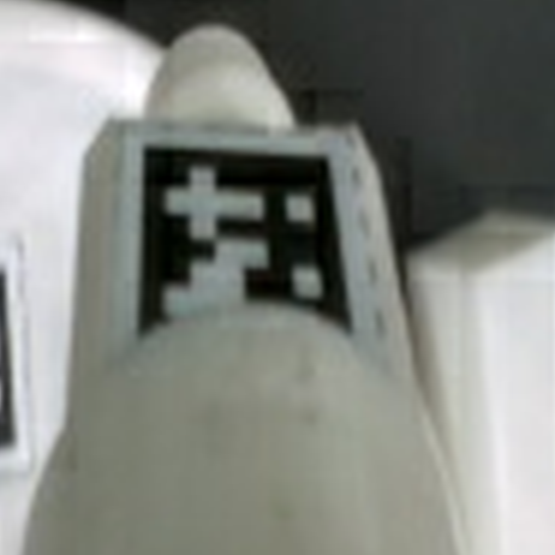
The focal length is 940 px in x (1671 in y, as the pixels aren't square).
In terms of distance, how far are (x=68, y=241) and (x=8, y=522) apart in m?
0.03

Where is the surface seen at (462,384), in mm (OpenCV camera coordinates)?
(35, 12, 183)

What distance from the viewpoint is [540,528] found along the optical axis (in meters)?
0.18

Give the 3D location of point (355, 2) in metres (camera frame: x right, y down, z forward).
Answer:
(0.015, -0.031, 0.194)

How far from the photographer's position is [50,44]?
0.17 meters

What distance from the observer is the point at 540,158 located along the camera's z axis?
0.21 m

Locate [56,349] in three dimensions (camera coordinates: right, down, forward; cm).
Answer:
(-4.2, 0.8, 17.6)

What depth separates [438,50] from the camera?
0.658 ft

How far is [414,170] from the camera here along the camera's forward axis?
0.656 ft

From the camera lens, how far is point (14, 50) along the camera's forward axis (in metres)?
0.17

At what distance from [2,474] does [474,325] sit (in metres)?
0.09

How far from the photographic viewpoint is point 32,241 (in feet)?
0.57

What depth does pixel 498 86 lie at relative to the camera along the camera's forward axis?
20.5 centimetres

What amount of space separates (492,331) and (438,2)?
0.04 meters

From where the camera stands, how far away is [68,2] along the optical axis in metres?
0.18
